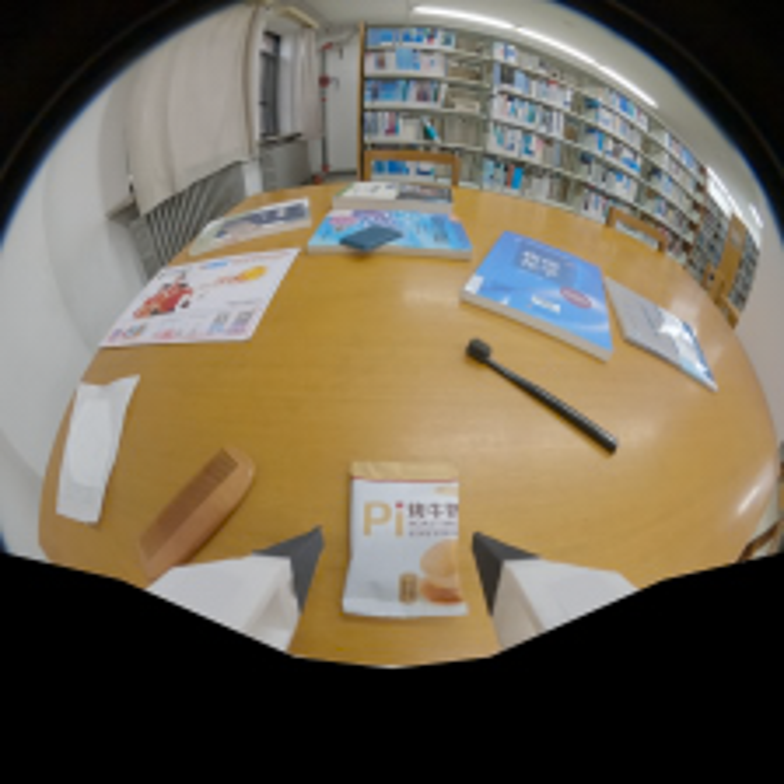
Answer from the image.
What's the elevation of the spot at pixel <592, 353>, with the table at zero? Approx. 0.0 centimeters.
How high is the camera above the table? Approx. 20.0 centimeters.
